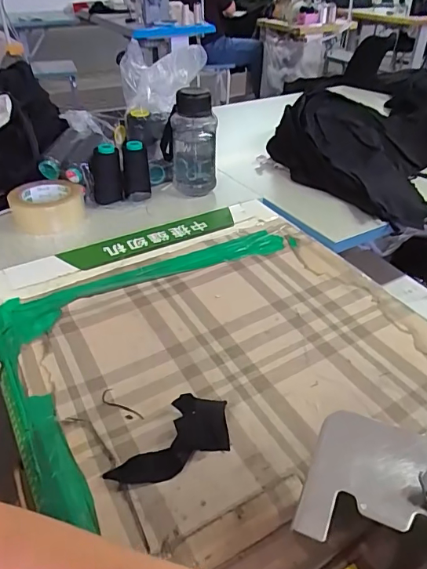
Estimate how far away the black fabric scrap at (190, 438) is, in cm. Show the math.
Edges: (102, 474), (225, 415)
Physical size ≈ 13.4 cm
Size in the image = √((225 − 102)² + (474 − 415)²) = 136 px
Focal length ≈ 450 px
Depth = focal length × physical size / size in the image = 450 × 13.4 / 136 = 44.3 cm
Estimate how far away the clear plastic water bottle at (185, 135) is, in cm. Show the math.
Edges: (189, 87), (188, 196)
Physical size ≈ 21.1 cm
Size in the image = √((189 − 188)² + (196 − 87)²) = 109 px
Depth = focal length × physical size / size in the image = 450 × 21.1 / 109 = 87.1 cm
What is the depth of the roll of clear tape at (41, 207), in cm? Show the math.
Edges: (9, 207), (85, 207)
Physical size ≈ 13.5 cm
Size in the image = 85 − 9 = 76 px
Depth = focal length × physical size / size in the image = 450 × 13.5 / 76 = 79.9 cm
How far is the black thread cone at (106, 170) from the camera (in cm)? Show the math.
Edges: (102, 143), (109, 205)
Physical size ≈ 11.4 cm
Size in the image = √((109 − 102)² + (205 − 143)²) = 62 px
Depth = focal length × physical size / size in the image = 450 × 11.4 / 62 = 82.7 cm
